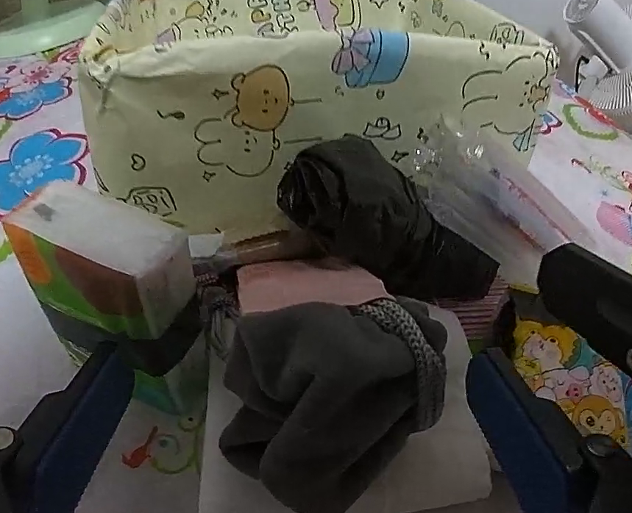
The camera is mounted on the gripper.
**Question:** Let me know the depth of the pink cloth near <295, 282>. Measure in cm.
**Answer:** It's about 12.8cm away.

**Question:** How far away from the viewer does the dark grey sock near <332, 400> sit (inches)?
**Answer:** About 3.6in.

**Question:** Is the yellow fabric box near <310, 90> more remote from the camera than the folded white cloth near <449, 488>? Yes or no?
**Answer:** yes

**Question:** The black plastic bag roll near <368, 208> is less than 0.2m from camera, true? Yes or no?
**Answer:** yes

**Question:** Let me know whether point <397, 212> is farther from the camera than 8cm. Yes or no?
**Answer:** yes

